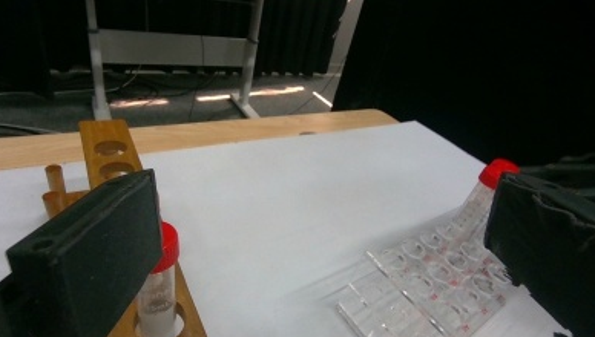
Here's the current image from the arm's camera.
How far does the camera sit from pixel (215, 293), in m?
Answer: 0.263 meters from the camera.
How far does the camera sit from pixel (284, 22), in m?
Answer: 2.300 meters from the camera.
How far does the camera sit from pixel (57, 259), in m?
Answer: 0.053 meters from the camera.
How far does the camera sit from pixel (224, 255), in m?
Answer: 0.296 meters from the camera.
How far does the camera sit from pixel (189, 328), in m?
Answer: 0.150 meters from the camera.
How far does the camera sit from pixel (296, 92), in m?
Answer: 2.352 meters from the camera.
